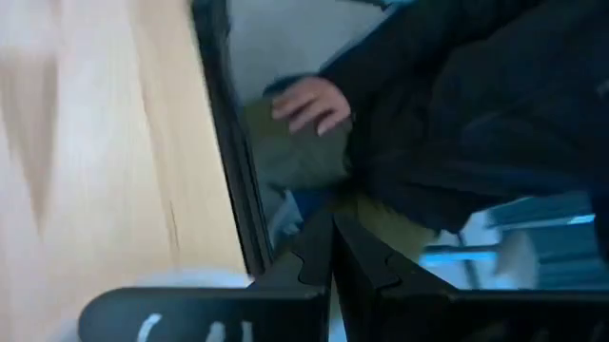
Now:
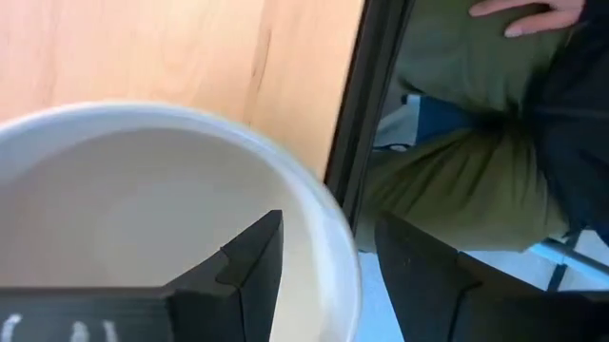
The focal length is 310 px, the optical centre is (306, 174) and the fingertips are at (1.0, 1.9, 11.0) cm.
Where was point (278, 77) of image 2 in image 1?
[189, 233]
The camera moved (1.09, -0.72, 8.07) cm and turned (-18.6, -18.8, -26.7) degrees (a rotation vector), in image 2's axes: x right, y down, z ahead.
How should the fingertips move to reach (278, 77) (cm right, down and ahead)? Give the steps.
In image 1: (189, 233)
Lens distortion: small, but the shift is too small to rely on once the turn is undone
Depth by eye ≈ 16.1 cm
Right of the camera = (x - centre x) × depth / focal length = (278 - 306) × 16.1 / 310 = -1.5 cm
Down from the camera = (y - centre y) × depth / focal length = (77 - 174) × 16.1 / 310 = -5.0 cm
From the fingertips = (right, down, depth) - fingertips = (-1.5, -5.0, 16.1) - (1.0, 1.9, 11.0) = (-2.5, -6.9, 5.1) cm
Between the fingers? no
